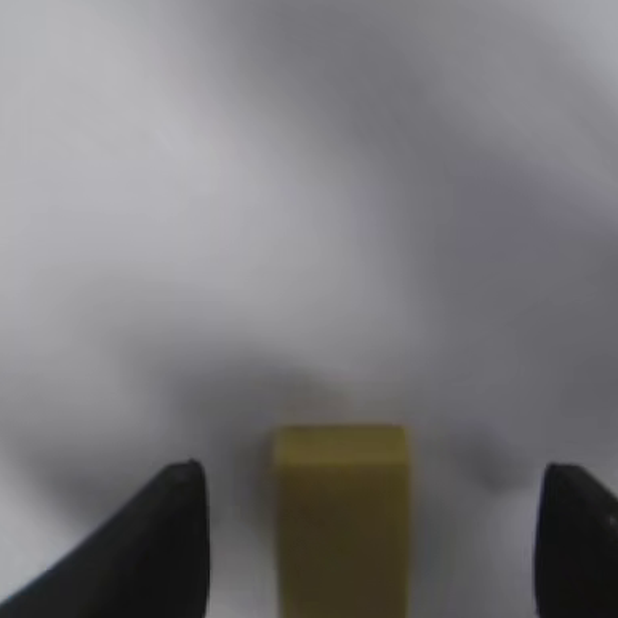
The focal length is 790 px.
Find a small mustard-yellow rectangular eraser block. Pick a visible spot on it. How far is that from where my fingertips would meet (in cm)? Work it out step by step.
Where the fingertips would meet: pixel (368, 518), depth ≈ 12.0 cm
Small mustard-yellow rectangular eraser block: pixel (341, 553), depth ≈ 12.5 cm
Ahead = object depth − fingertip depth = 12.5 − 12.0 = 0.5 cm
Right of the fingertips ≈ -0.4 cm
Down from the fingertips ≈ 0.6 cm
Straight-line distance = √(ahead² + right² + down²) = √(0.5² + (-0.4)² + 0.6²) = 0.9 cm
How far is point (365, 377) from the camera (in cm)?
12.9
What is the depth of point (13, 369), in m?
0.12
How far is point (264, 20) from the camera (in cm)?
11.1
